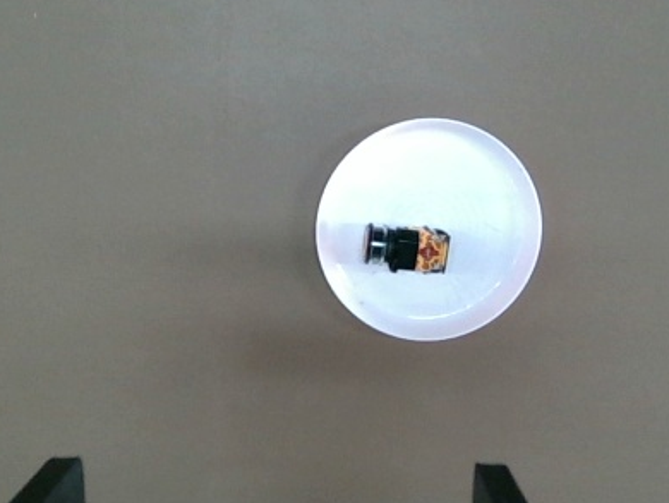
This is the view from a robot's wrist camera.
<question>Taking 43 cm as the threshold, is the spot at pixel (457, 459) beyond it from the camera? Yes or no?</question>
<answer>yes</answer>
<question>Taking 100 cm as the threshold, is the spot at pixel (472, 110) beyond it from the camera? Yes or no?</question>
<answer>no</answer>
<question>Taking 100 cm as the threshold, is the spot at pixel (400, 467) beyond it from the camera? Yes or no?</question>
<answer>no</answer>
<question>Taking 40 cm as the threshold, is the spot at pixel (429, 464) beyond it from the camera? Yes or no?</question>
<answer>yes</answer>
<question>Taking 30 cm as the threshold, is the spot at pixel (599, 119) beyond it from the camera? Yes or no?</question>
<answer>yes</answer>
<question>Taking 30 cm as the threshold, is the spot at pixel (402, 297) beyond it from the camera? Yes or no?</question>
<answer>yes</answer>
